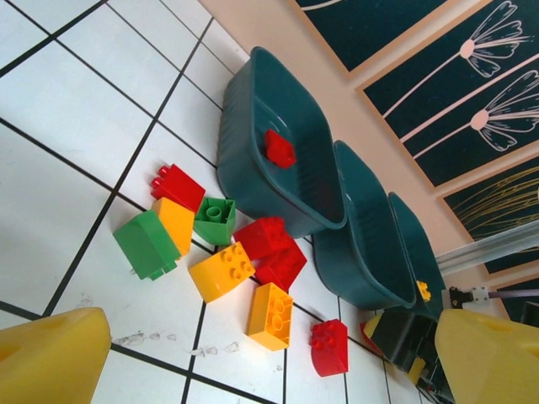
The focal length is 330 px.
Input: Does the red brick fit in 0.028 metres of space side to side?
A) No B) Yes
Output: A)
